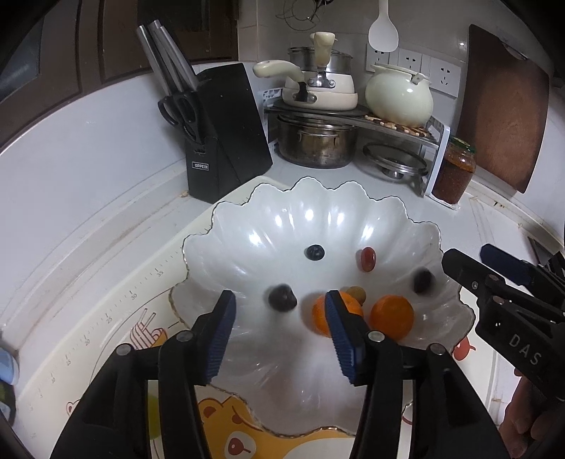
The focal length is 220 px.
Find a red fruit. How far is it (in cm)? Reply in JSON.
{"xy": [368, 258], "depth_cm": 24.7}
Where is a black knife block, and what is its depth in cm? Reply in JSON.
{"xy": [226, 134], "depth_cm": 30.0}
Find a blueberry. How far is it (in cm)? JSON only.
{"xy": [315, 252], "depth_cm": 25.9}
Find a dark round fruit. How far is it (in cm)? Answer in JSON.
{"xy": [281, 298], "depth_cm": 21.9}
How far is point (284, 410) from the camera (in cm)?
11.4
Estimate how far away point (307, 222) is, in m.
0.283
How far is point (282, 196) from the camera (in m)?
0.277
